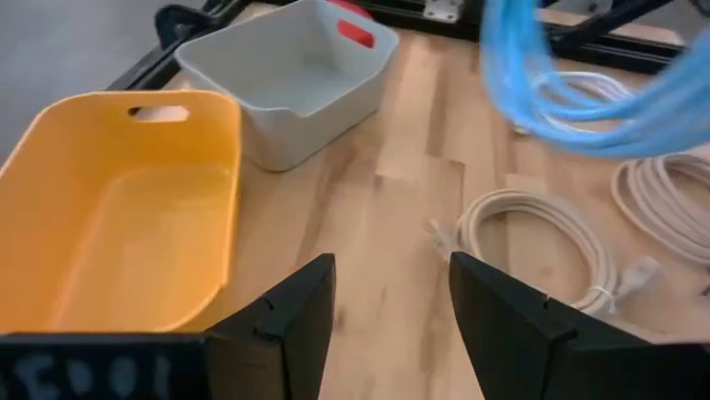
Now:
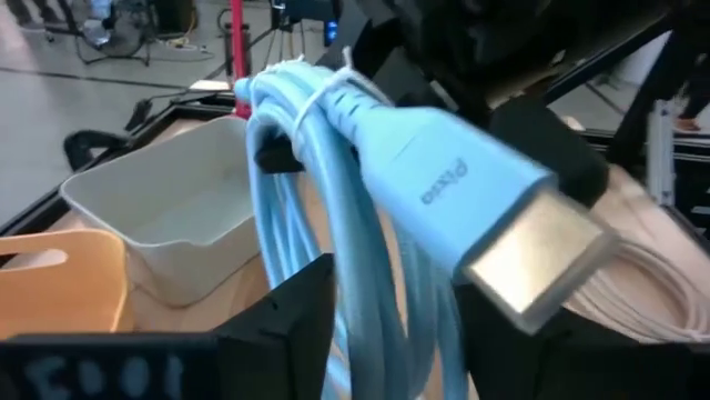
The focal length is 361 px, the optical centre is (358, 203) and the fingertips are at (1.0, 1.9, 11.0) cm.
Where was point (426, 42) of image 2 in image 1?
out of view
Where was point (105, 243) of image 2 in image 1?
[221, 104]
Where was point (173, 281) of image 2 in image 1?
[274, 146]
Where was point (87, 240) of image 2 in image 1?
[205, 100]
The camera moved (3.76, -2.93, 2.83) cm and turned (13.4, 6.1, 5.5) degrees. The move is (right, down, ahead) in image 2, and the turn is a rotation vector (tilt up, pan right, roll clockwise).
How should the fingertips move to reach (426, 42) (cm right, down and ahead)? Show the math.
Match in image 1: out of view, so can't triangulate
Estimated depth ≈ 15.0 cm
Right of the camera = (x - centre x) × depth / focal length = (426 - 358) × 15.0 / 361 = 2.8 cm
Down from the camera = (y - centre y) × depth / focal length = (42 - 203) × 15.0 / 361 = -6.7 cm
Offset = (right, down, depth) - fingertips = (2.8, -6.7, 15.0) - (1.0, 1.9, 11.0) = (1.8, -8.6, 4.0) cm
Between the fingers? no
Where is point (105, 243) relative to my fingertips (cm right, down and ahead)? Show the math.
Match in image 1: (221, 104)
Lens distortion: small
Corrected for the turn = (221, 104) rotated by (-13.4, -6.1, -5.5) degrees = (175, 204)
Shift in x = 175 - 105 = 70 px
Pixels from centre = 175 - 358 = -183 px
Depth = (focal length × move right - pixels from centre × move ahead) / shift = (361 × 3.76 - (-183) × 2.83) / 70 = (1357.36 - (-517.89)) / 70 = 1875.25 / 70 = 26.8 cm
Right of the camera ≈ -19.0 cm
Down from the camera ≈ 3.1 cm
Offset = (right, down, depth) - fingertips = (-19.0, 3.1, 26.8) - (1.0, 1.9, 11.0) = (-20.0, 1.2, 15.8) cm
Between the fingers? no
